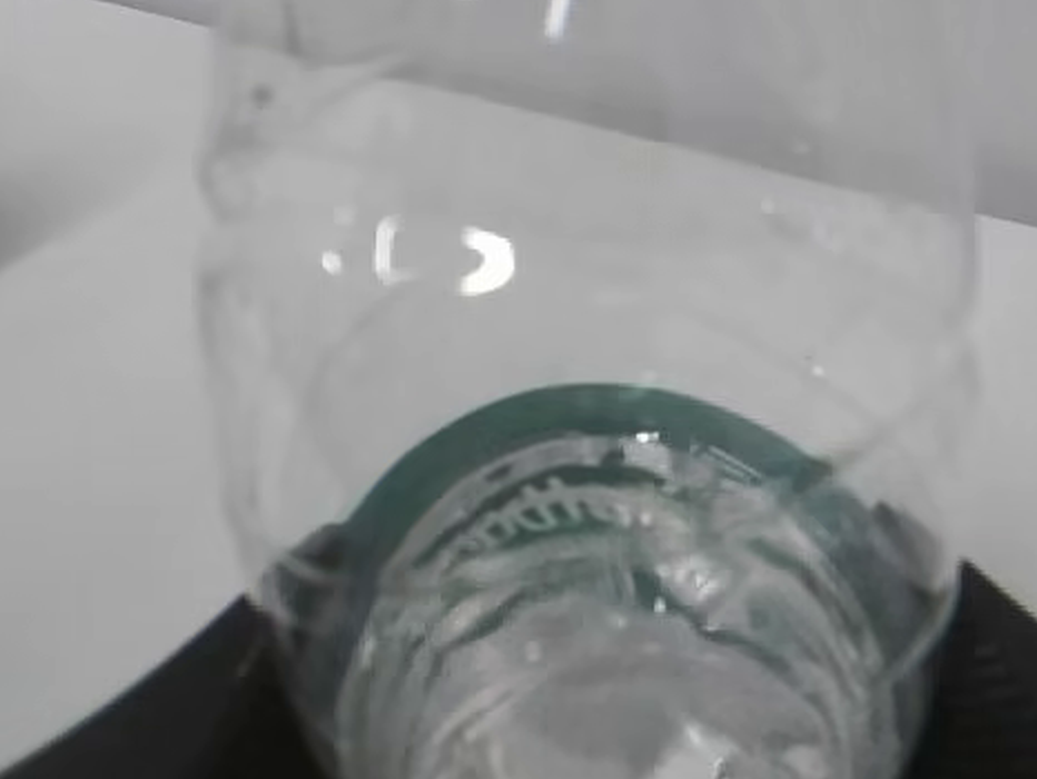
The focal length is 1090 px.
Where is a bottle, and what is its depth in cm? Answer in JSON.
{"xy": [586, 274], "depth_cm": 30.9}
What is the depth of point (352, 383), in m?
0.279
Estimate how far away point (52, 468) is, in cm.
26.1
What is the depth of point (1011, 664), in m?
0.087
